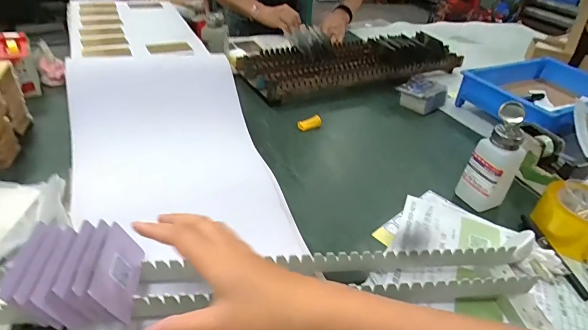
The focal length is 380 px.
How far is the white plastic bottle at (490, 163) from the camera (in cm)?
55.5
